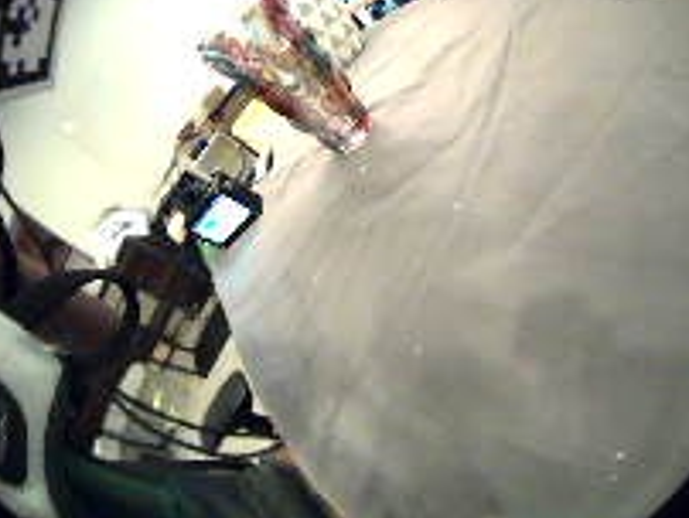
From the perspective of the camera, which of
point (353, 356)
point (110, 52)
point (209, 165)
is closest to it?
point (353, 356)

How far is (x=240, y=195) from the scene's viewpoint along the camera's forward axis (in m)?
0.449

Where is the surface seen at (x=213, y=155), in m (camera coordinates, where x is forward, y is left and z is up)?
(0.792, 0.458, 0.343)

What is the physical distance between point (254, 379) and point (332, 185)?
0.260 meters

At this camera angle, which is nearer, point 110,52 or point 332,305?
point 332,305

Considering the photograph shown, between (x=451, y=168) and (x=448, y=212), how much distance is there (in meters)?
0.047

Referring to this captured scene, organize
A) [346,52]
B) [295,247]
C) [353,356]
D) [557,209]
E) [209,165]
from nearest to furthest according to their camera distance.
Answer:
[557,209]
[353,356]
[295,247]
[346,52]
[209,165]

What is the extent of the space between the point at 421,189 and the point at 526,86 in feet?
0.514

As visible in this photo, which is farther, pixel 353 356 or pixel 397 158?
pixel 397 158

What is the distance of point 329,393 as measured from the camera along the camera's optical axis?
229 mm

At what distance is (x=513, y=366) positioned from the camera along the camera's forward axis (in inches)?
5.91

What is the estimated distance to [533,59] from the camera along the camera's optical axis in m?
0.194

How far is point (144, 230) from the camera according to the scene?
2.381 m

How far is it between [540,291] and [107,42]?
5183 mm

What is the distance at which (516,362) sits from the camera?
0.490ft

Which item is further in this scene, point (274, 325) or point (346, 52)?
point (346, 52)

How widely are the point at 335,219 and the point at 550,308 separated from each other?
0.231 m

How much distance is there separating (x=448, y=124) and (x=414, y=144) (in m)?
0.045

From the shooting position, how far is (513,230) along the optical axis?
0.178 meters

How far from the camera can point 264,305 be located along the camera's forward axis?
1.103 feet

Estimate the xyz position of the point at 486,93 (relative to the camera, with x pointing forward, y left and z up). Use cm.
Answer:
(22.8, -16.0, 16.8)

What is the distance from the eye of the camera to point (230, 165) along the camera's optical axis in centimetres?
82.9

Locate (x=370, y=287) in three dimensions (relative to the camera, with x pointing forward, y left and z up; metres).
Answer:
(0.246, -0.023, -0.027)
